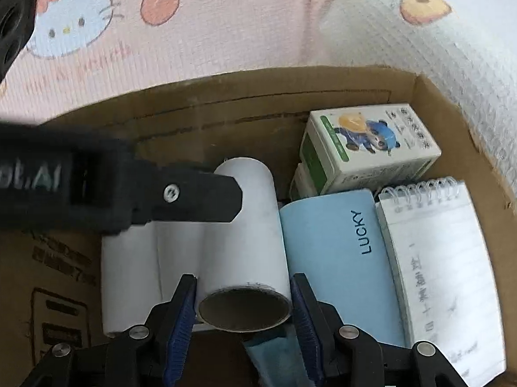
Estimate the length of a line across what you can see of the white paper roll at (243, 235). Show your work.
Actual span ≈ 9.4 cm
Edge pixels: (243, 157), (243, 332)
Span in the image = 332 − 157 = 175 px
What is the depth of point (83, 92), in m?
0.388
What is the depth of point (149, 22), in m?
0.341
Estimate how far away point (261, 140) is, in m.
0.194
